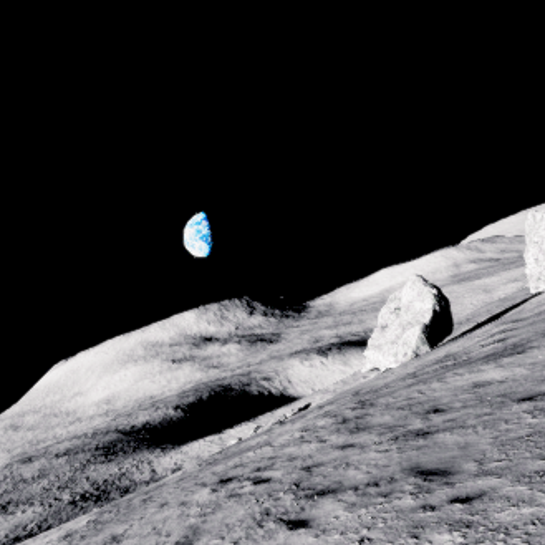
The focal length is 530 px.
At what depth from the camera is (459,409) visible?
10306 millimetres

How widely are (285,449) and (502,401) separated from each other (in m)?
6.07

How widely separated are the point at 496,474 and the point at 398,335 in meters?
33.0

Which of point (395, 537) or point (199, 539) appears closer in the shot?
point (395, 537)

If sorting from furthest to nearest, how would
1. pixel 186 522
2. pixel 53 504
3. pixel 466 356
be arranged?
1. pixel 53 504
2. pixel 466 356
3. pixel 186 522

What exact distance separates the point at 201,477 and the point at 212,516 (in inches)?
265

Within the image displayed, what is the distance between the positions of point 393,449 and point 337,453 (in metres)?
1.73

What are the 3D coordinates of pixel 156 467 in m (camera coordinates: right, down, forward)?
(-16.40, 27.79, 70.56)

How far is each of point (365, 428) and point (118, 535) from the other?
6.10 m

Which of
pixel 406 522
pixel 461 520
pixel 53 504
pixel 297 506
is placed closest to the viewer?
pixel 461 520

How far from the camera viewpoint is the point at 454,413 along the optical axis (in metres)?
10.2

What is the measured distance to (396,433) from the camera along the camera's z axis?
10.4m

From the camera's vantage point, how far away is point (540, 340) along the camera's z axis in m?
14.2

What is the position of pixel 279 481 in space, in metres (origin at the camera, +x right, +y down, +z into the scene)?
(0.11, 4.13, 9.96)

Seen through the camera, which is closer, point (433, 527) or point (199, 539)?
point (433, 527)

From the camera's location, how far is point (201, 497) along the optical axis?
11618 mm

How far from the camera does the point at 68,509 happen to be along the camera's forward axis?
60.6m

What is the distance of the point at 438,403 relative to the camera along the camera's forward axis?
38.5 feet

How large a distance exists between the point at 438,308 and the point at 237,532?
110ft

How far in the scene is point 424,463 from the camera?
25.3 feet

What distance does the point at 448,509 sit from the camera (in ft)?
18.6

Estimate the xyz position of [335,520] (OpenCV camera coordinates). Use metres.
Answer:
(0.79, 3.22, 6.55)

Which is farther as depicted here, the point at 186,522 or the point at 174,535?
the point at 186,522
